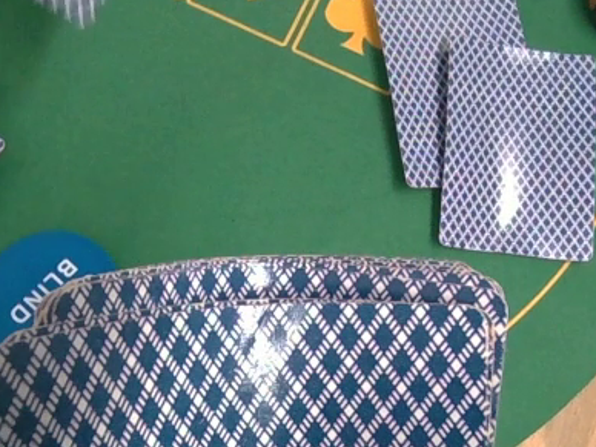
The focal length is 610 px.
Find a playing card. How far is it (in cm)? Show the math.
Position in the image: (518, 197)
Endpoints: (515, 252), (527, 49)
Apparent size = sqrt((527 - 515)**2 + (252 - 49)**2) = 203 px
Actual size ~ 8.2 cm
Distance = focal length * actual size / apparent size = 610 * 8.2 / 203 = 24.6 cm
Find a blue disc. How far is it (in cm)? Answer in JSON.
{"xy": [43, 260], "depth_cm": 20.9}
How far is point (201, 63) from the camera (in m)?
0.23
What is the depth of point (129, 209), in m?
0.22
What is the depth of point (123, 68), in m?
0.23
